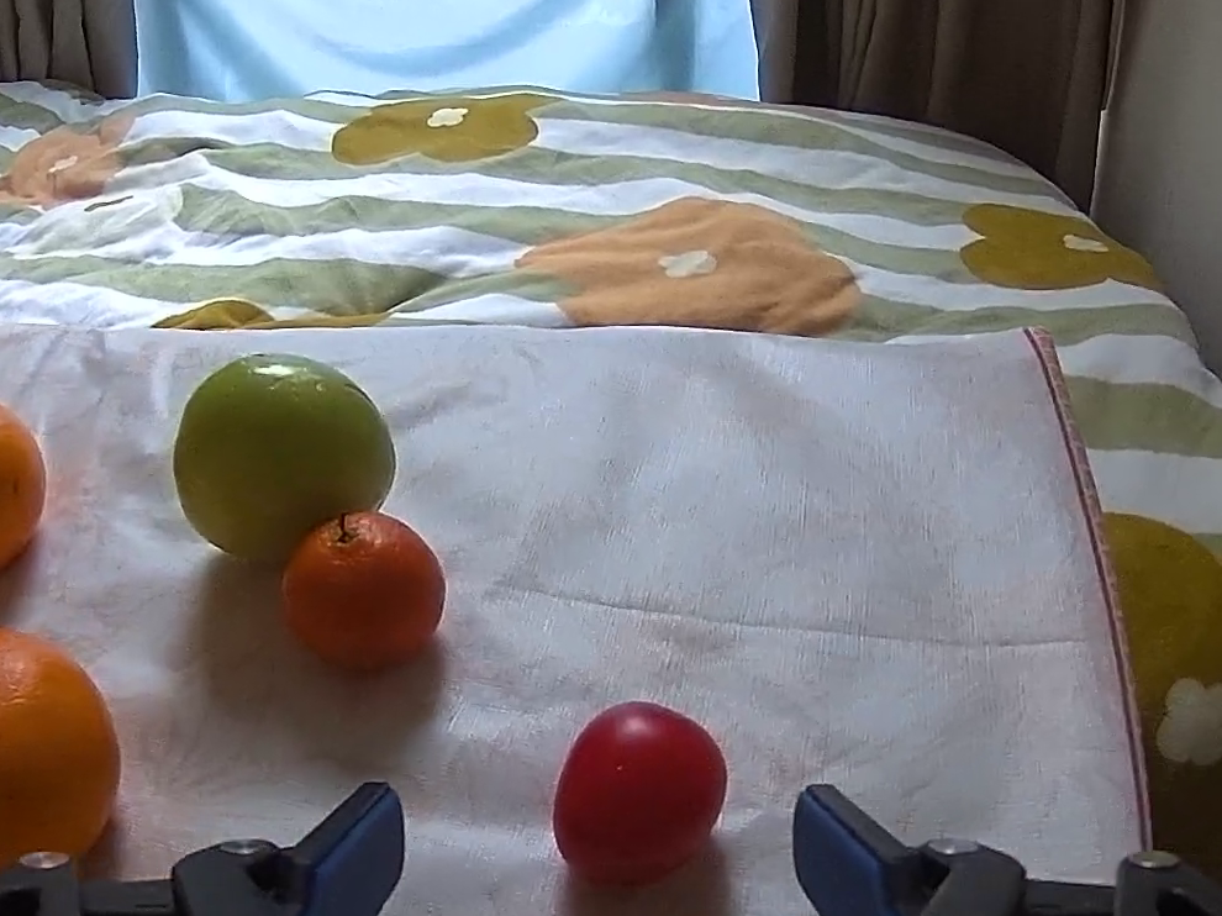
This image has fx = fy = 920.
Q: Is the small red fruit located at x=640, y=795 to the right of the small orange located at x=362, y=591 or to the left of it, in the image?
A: right
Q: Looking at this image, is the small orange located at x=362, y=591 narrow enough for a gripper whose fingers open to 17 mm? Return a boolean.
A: false
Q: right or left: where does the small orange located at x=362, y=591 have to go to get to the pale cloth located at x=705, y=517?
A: right
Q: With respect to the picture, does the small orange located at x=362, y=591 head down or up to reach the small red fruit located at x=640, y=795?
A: down
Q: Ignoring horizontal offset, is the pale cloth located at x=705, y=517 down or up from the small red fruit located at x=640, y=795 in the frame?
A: up
